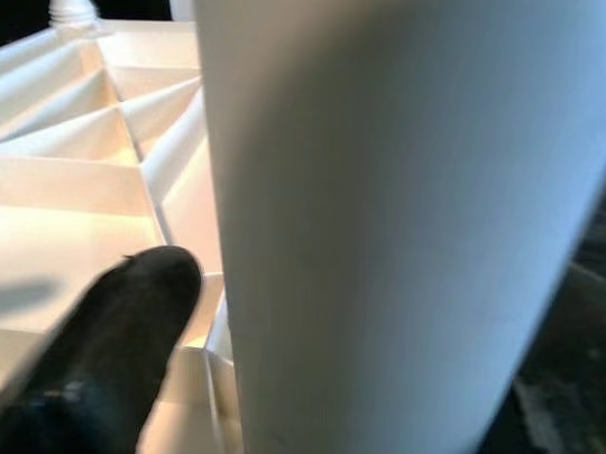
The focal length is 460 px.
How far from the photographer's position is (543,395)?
0.067 m

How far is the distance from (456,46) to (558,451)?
60 mm

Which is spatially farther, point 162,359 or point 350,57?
point 162,359

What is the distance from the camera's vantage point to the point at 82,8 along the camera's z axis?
444 millimetres

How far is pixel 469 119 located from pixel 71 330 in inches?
2.32

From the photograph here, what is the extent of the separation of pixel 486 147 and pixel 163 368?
0.193 ft

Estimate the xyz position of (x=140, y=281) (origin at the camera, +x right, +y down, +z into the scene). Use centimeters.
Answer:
(-2.7, 0.9, 7.7)

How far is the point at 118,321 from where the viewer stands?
68mm

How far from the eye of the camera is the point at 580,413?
0.211 feet

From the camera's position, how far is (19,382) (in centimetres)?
5.8

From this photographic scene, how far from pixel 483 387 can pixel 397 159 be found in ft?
0.113

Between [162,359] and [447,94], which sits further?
[162,359]

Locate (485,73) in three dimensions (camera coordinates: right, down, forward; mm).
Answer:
(16, -13, 39)

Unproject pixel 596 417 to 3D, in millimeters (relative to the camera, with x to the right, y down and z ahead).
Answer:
(40, 26, 62)

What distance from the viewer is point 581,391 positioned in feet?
0.212

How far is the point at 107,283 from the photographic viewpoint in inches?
3.01

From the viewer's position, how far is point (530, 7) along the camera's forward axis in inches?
1.43

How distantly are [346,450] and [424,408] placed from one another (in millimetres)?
13

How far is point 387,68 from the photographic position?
0.131 ft

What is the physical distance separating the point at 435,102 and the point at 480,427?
4.8 centimetres
